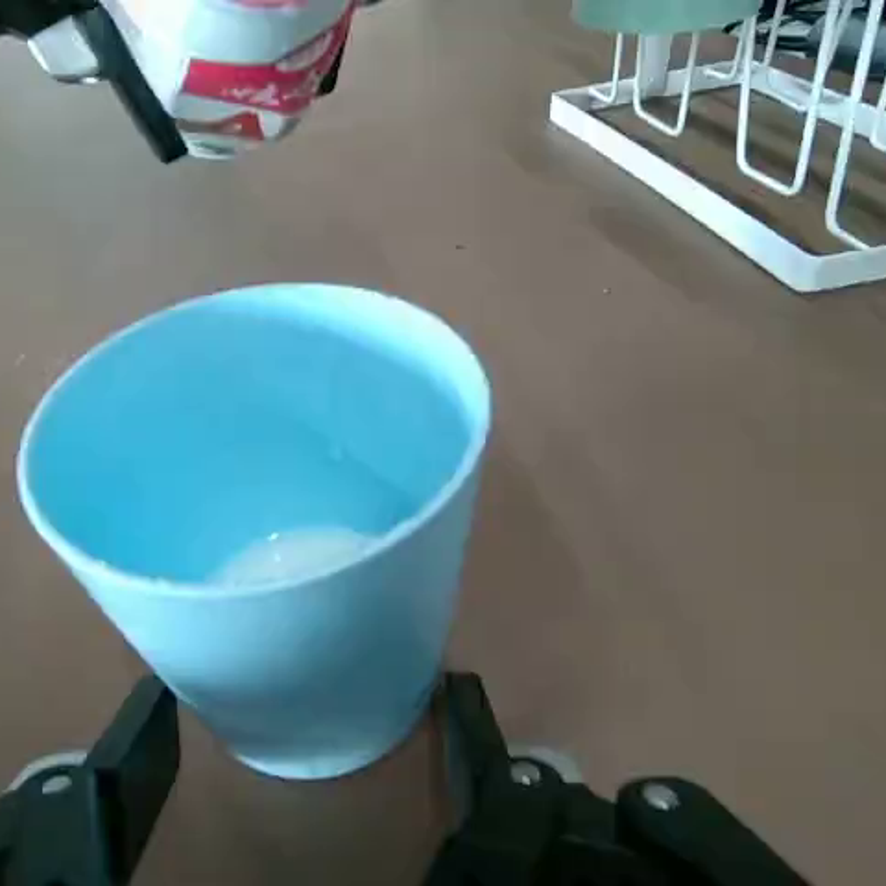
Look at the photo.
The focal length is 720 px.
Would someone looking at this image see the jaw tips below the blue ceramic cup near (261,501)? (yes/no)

Yes

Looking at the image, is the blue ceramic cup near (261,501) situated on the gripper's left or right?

Left

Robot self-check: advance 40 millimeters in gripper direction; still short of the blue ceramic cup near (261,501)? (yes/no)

No

